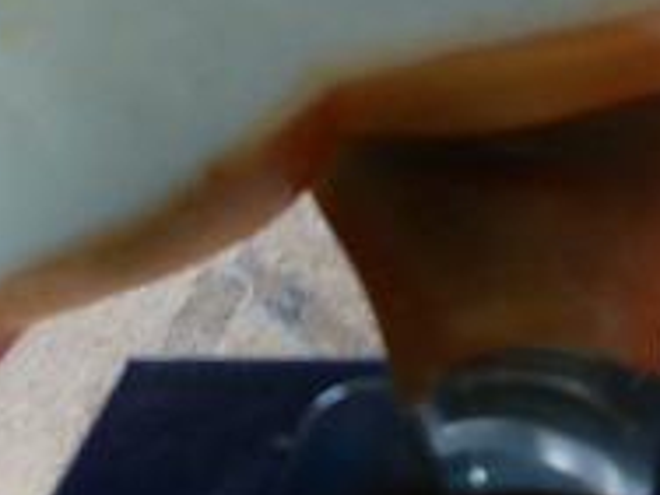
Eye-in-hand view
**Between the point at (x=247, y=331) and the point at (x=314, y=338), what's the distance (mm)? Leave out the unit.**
15

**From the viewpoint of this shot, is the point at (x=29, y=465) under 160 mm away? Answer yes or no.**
No

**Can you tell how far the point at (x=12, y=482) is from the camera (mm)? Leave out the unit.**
254

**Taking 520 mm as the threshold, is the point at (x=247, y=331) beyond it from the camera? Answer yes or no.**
No

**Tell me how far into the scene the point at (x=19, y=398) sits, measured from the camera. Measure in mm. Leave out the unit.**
251

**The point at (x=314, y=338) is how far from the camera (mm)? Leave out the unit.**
242

